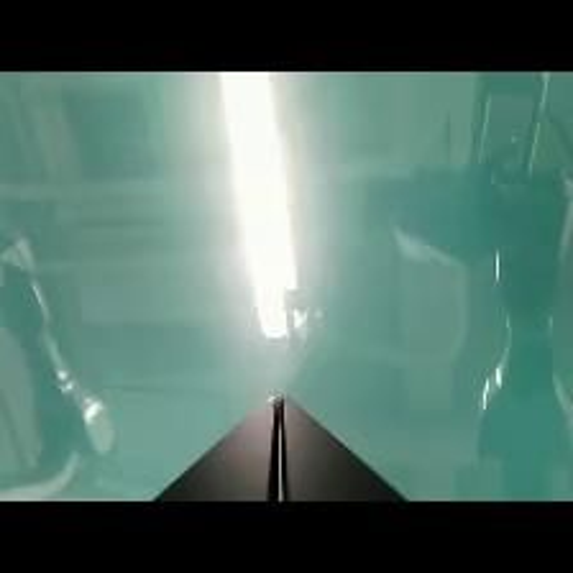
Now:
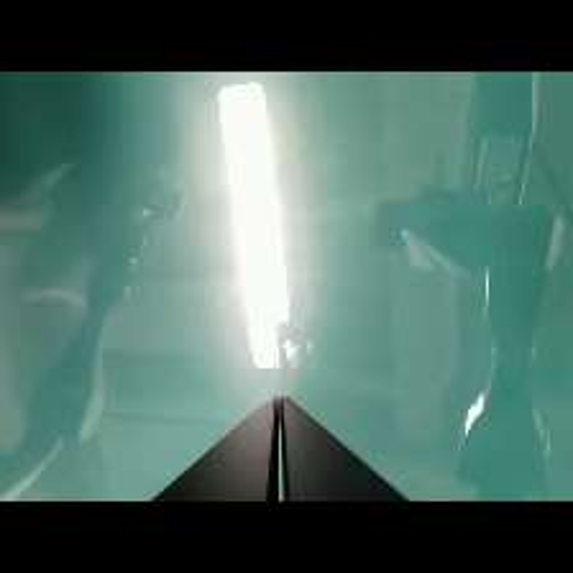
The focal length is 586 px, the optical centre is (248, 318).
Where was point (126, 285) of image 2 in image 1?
[121, 257]
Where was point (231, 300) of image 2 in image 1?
[237, 270]
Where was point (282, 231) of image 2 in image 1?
[291, 190]
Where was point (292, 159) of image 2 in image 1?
[301, 107]
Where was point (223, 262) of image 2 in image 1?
[227, 227]
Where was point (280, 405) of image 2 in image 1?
on the gripper
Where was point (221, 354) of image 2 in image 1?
[227, 329]
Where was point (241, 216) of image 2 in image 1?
[245, 175]
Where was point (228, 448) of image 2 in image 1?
on the gripper
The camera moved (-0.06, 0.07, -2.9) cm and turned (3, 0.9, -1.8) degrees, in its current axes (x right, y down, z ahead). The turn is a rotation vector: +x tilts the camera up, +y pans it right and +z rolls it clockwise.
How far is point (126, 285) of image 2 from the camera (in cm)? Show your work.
In image 1: (121, 257)
Lens distortion: small
Without the rotation = (121, 257) rotated by (-3, -0.9, 1.8) degrees = (113, 284)
Shift in x = 113 − 126 = -13 px
Pixels from centre = 113 − 248 = -135 px
Depth = (focal length × move right − pixels from centre × move ahead) ÷ shift = (586 × (-0.06) − (-135) × (-2.9)) ÷ (-13) = (-35.16 − 391.5) ÷ (-13) = -426.66 ÷ (-13) = 32.8 cm
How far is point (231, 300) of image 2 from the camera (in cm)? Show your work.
In image 1: (237, 270)
Lens distortion: small
Without the rotation = (237, 270) rotated by (-3, -0.9, 1.8) degrees = (229, 300)
Shift in x = 229 − 231 = -2 px, too small to triangulate
Estimated depth ≈ 31.6 cm
